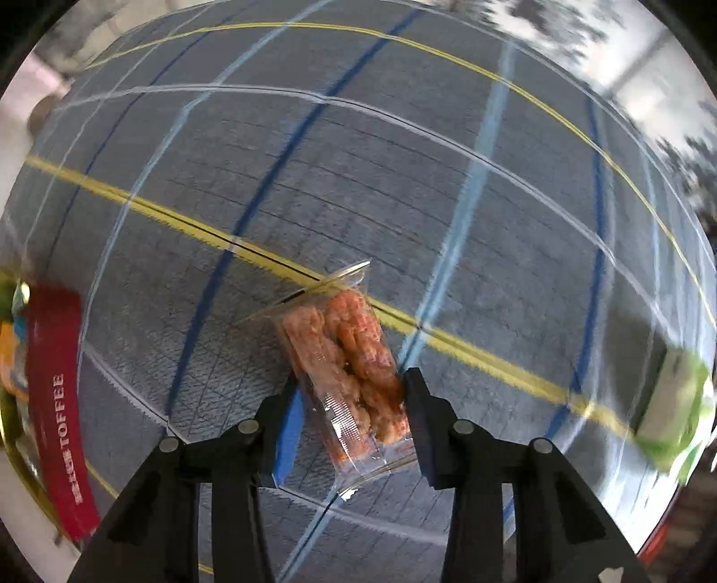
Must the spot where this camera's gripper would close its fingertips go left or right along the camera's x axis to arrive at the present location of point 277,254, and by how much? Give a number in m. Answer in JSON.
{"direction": "left", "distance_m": 0.039}

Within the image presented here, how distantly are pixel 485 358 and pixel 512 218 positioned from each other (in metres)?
0.080

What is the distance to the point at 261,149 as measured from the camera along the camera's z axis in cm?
13.5

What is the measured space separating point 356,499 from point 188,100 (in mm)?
294

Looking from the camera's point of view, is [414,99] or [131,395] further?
[414,99]

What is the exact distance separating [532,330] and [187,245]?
193mm

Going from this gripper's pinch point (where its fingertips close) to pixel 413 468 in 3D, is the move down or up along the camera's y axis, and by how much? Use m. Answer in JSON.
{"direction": "down", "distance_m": 0.048}

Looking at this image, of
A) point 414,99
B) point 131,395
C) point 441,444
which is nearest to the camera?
point 441,444

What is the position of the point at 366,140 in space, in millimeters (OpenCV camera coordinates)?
(5, -92, 136)

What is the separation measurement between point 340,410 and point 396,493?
0.215ft

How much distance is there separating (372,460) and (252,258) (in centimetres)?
10.8

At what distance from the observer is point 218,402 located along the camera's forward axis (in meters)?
0.121

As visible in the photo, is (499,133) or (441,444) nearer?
(441,444)

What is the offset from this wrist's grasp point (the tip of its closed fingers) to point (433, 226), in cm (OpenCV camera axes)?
(3.8, -7.4, 0.1)

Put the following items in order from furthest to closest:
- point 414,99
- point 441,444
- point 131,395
point 414,99
point 131,395
point 441,444

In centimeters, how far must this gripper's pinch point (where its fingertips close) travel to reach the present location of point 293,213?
8.7

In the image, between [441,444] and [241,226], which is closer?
[441,444]

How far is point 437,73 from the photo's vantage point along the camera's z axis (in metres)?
0.144

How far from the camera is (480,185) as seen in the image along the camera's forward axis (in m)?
0.135

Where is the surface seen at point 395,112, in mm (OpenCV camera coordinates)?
(23, -118, 139)

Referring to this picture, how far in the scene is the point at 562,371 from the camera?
0.124 metres

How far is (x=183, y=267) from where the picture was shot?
0.128m

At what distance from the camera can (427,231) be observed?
5.16 inches

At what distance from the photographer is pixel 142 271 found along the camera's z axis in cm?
12.7

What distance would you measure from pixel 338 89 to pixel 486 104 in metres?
0.105

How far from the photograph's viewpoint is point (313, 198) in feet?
0.433

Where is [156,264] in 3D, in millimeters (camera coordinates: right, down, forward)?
(-117, -23, 128)
